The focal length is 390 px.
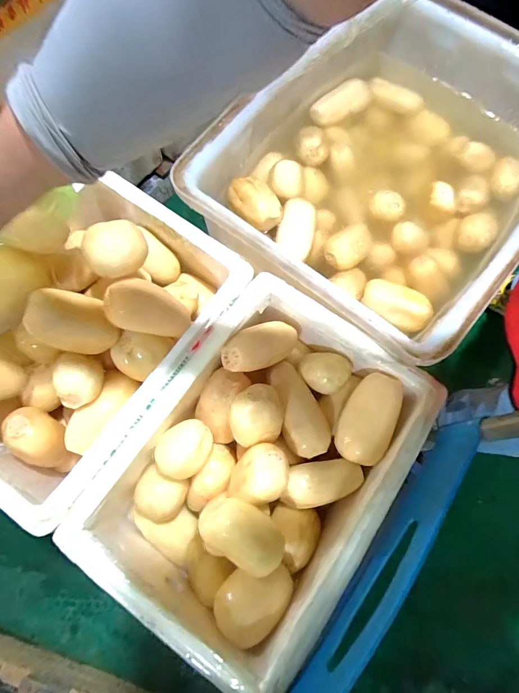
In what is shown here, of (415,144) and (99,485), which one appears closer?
(99,485)

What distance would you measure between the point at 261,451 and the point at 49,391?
0.371 meters

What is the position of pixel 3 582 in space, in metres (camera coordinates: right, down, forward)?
(-0.593, 0.547, 0.903)

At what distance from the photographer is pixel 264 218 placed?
30.97 inches

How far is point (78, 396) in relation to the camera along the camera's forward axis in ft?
1.937

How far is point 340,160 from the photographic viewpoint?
37.03 inches

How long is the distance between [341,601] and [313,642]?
5.9cm

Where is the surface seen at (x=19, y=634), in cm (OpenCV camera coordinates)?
(-54.3, 65.0, 88.0)

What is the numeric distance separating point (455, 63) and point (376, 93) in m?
0.193

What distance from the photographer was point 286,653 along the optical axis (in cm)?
48.5

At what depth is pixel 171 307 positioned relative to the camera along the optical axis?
23.37 inches

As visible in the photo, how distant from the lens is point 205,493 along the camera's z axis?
2.127 feet

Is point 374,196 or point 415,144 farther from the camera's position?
point 415,144

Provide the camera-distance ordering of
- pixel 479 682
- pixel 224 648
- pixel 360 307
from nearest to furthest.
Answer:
1. pixel 224 648
2. pixel 360 307
3. pixel 479 682

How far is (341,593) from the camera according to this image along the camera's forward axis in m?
0.520

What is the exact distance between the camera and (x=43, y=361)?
62.9 centimetres

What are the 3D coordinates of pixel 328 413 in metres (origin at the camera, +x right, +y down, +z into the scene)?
(0.119, 0.114, 0.667)

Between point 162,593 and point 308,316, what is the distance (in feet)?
1.516

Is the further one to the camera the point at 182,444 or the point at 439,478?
the point at 182,444

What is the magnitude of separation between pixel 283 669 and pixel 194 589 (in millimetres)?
187

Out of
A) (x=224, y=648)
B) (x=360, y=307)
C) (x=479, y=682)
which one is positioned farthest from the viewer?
(x=479, y=682)

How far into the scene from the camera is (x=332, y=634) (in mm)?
489

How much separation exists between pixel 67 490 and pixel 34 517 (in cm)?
5.2
